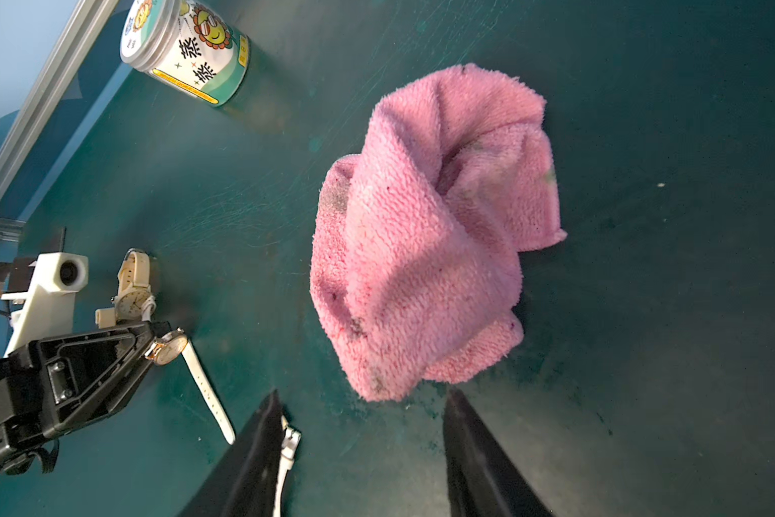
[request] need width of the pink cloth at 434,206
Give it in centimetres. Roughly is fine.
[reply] 12 cm wide.
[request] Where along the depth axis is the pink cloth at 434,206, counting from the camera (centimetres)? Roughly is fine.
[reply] About 12 cm from the camera.
